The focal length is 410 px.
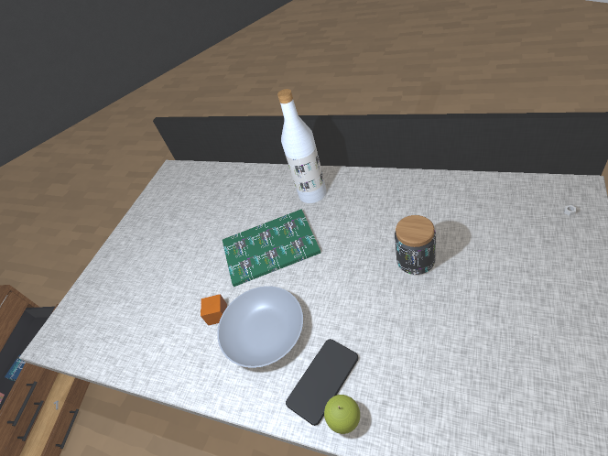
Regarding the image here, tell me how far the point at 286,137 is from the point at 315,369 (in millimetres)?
502

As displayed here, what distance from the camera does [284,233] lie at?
1.00m

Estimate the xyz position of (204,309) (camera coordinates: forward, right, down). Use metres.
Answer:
(0.863, -0.210, 0.172)

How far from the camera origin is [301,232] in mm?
990

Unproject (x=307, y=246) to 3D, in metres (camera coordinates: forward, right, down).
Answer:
(0.956, 0.008, 0.044)

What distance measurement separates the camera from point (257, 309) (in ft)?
2.88

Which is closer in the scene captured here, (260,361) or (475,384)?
(475,384)

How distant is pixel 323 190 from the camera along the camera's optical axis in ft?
3.47

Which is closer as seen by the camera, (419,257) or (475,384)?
(475,384)

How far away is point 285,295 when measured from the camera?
2.824ft

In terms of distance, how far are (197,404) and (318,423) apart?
0.784 feet

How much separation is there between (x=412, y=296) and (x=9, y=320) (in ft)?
4.87

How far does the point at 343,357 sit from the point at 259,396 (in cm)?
17.3

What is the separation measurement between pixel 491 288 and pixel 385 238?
243 mm

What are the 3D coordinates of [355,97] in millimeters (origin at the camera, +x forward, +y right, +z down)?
(2756, 350, -881)

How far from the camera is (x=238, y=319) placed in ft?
2.84

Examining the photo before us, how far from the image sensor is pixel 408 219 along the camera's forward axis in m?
0.82

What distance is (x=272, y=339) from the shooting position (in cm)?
82.7

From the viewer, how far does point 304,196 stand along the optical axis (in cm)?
105.1

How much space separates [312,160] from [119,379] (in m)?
0.64
